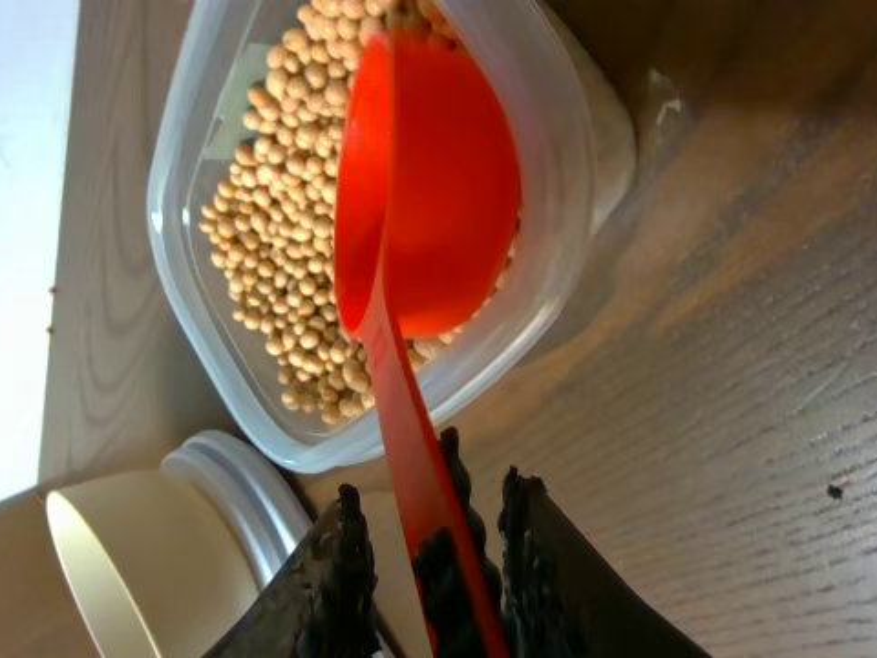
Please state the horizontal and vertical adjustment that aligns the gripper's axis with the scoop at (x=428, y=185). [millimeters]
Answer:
right by 2 / up by 49
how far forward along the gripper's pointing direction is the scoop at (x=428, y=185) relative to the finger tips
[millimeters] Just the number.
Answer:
38
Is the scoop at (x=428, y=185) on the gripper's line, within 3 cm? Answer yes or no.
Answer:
no
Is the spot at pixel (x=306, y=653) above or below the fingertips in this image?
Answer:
below
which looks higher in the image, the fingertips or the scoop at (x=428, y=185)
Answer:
the scoop at (x=428, y=185)
